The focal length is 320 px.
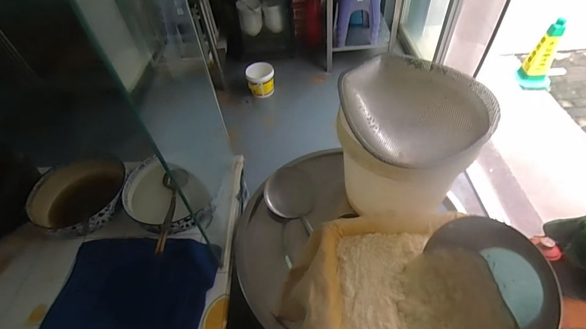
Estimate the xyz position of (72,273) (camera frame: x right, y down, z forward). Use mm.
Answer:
(-504, 248, 739)

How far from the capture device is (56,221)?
2.639 ft

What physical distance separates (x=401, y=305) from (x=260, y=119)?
71.48 inches

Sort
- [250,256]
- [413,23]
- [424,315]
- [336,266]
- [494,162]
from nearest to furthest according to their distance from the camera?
[424,315], [336,266], [250,256], [494,162], [413,23]

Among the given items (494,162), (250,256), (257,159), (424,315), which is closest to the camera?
(424,315)

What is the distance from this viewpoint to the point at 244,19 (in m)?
2.20

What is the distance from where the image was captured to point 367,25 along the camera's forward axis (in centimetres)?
213.9

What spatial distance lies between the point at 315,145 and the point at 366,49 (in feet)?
2.41

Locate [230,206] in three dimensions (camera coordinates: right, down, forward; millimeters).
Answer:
(-157, 106, 812)

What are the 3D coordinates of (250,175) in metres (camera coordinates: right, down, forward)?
(-0.278, 0.072, 2.129)

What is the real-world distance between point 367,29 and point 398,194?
1.80 m

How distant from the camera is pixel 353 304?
1.750 ft

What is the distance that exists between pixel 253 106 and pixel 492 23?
1.42 m

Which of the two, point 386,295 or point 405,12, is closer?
point 386,295

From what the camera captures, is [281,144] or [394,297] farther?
[281,144]

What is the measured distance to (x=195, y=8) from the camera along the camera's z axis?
1875mm

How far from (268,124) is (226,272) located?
1.58 meters

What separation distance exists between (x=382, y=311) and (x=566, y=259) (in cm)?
68.1

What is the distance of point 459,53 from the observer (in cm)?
179.0

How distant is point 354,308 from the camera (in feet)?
1.74

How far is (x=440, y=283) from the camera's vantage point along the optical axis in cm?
52.6

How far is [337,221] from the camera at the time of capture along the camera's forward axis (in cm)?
62.3
